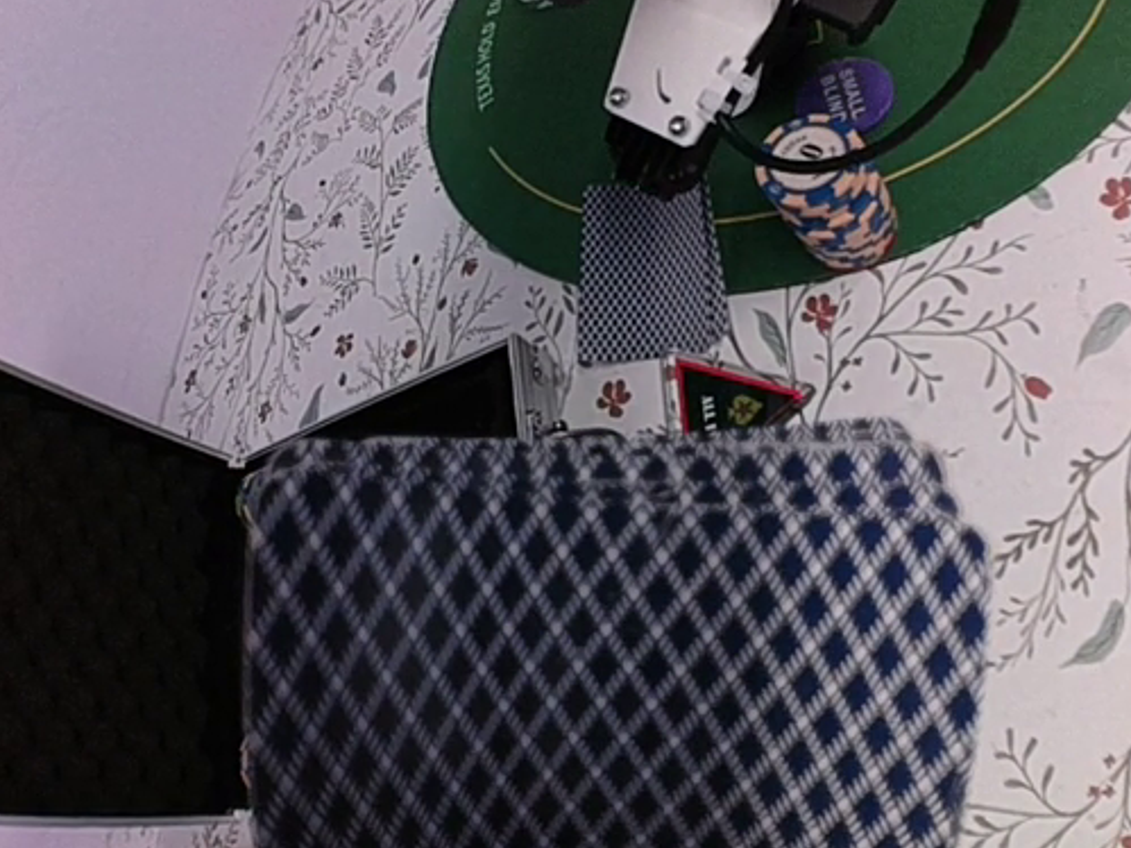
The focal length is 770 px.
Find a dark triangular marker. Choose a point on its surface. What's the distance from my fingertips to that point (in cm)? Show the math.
Where the fingertips would meet: pixel (640, 780), depth: about 9.4 cm
Dark triangular marker: pixel (735, 395), depth: about 30.4 cm
Forward = object depth - fingertip depth = 30.4 - 9.4 = 21.0 cm
Right of the fingertips: about 3.8 cm
Down from the fingertips: about -4.9 cm
Distance = sqrt(forward^2 + right^2 + down^2) = sqrt(21.0^2 + 3.8^2 + (-4.9)^2) = 21.9 cm
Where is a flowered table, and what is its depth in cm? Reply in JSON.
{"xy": [1098, 604], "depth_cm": 21.7}
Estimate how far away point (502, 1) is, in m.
0.487
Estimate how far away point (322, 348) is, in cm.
45.3
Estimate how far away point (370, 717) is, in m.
0.052
